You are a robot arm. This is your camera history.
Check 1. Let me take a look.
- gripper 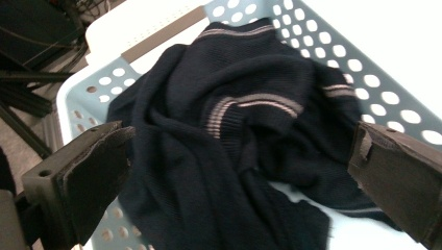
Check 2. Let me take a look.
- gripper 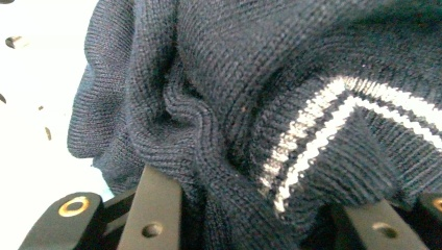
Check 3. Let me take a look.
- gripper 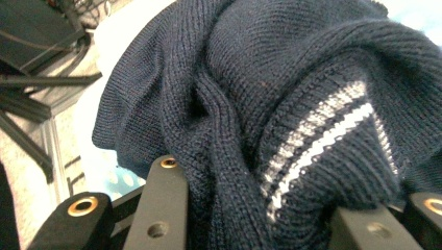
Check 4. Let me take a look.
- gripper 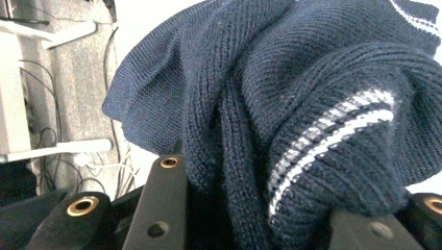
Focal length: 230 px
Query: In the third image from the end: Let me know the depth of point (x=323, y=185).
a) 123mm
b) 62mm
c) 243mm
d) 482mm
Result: b
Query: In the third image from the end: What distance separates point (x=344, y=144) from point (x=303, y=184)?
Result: 16mm.
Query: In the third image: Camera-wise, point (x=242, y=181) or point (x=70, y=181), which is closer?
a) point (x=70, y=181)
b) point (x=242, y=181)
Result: b
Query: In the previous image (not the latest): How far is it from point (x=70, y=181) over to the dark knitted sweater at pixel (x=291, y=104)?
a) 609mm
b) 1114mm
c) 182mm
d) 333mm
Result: b
